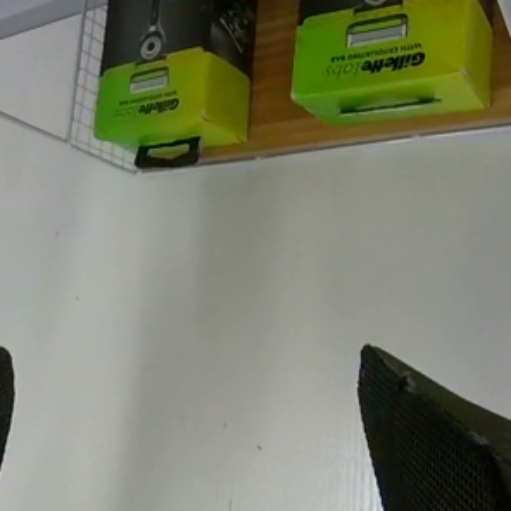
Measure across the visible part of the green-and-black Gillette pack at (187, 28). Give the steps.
Real size ≈ 10.6 cm
Opposite edges: (107, 22), (252, 33)
Apparent size = √((252 − 107)² + (33 − 22)²) = 145 px
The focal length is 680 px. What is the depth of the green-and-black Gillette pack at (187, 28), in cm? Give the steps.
Distance from the camera = focal length × real size ÷ apparent size = 680 × 10.6 ÷ 145 = 49.7 cm
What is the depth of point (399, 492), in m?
0.120
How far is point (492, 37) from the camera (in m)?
0.369
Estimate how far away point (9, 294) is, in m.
0.609
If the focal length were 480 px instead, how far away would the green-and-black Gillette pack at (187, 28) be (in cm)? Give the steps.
Distance from the camera = focal length × real size ÷ apparent size = 480 × 10.6 ÷ 145 = 35.1 cm
